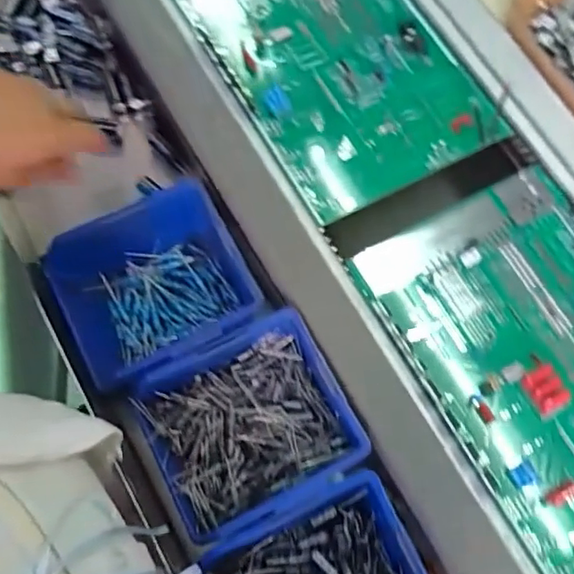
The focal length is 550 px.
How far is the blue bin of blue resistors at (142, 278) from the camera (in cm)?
41.8
